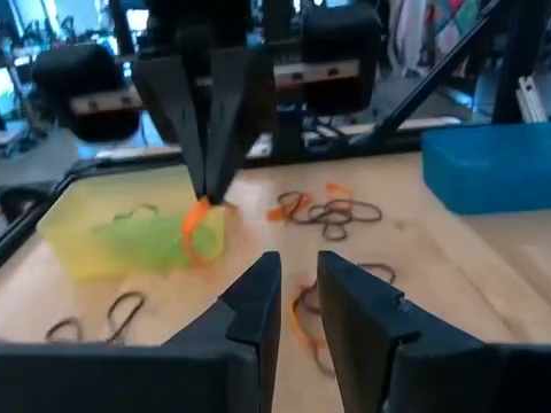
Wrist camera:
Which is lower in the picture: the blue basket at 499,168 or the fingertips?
The fingertips

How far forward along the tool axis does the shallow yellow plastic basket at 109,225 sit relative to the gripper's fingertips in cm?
23.8 cm

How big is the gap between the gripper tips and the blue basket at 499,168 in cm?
38.1 cm

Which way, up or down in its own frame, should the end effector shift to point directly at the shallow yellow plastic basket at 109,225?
Down

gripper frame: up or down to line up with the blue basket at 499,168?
Down

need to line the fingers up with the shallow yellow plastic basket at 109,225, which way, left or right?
Left

